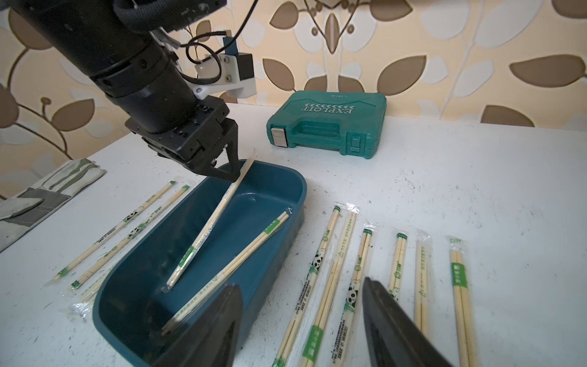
the smooth plastic tray at (133, 309)/the green tool case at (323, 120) closer to jaws: the smooth plastic tray
